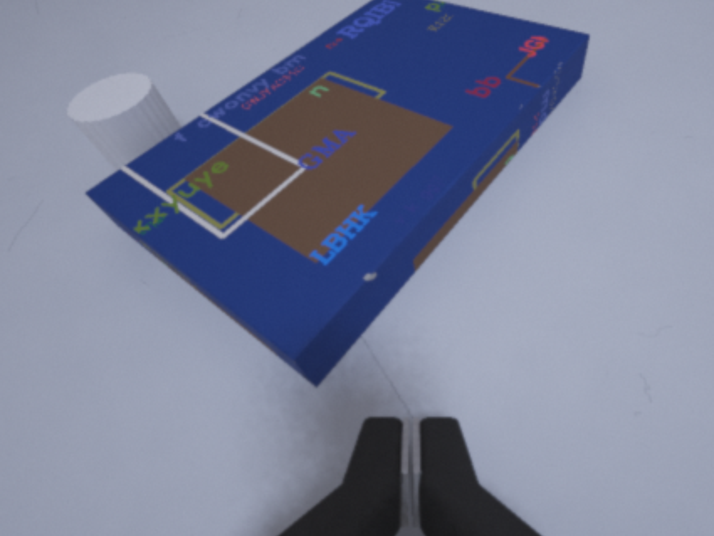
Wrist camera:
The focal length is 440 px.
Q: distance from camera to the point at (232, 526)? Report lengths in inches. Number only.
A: 5
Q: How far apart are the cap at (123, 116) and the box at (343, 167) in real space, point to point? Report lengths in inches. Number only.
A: 4
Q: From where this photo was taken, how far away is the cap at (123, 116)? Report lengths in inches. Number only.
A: 7
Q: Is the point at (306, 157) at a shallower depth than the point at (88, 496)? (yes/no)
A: no
